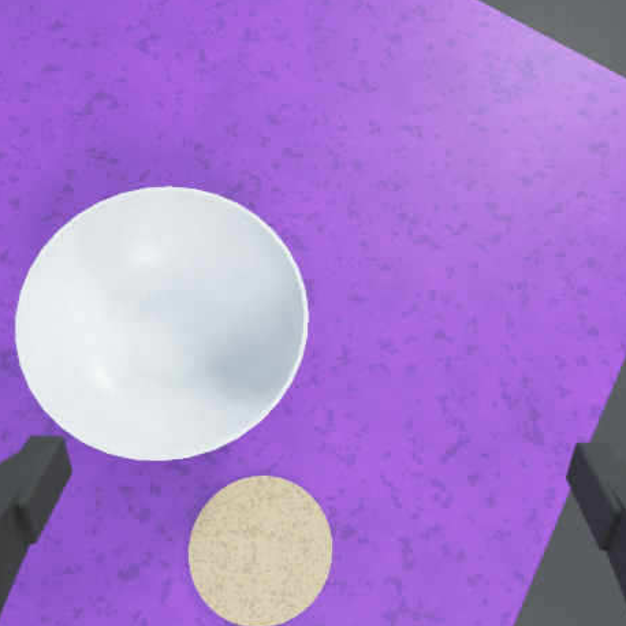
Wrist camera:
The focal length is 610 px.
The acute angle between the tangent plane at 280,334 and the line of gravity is 38°.
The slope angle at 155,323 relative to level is 0°.
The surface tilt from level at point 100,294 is 38°.
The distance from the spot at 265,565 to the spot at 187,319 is 193 millimeters.
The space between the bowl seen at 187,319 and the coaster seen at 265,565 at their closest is 44 millimeters.
